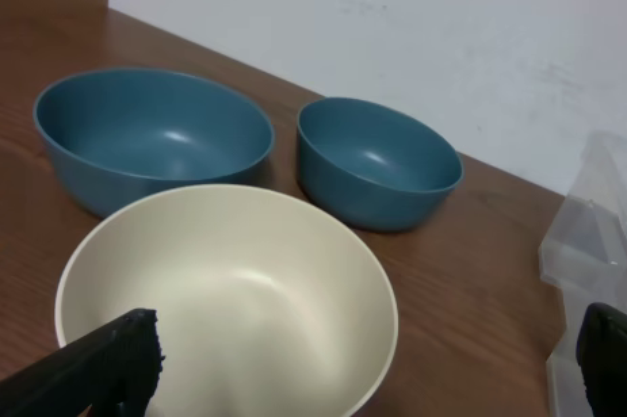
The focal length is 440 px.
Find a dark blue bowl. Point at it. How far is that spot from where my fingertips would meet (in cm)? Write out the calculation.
Where the fingertips would meet: pixel (356, 329), depth ≈ 9.5 cm
Dark blue bowl: pixel (150, 132), depth ≈ 40.3 cm
Forward = object depth - fingertip depth = 40.3 - 9.5 = 30.8 cm
Right of the fingertips ≈ -19.2 cm
Down from the fingertips ≈ -7.3 cm
Total distance = sqrt(forward^2 + right^2 + down^2) = sqrt(30.8^2 + (-19.2)^2 + (-7.3)^2) = 37.0 cm
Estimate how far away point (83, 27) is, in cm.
57.4
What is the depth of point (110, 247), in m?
0.24
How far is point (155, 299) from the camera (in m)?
0.27
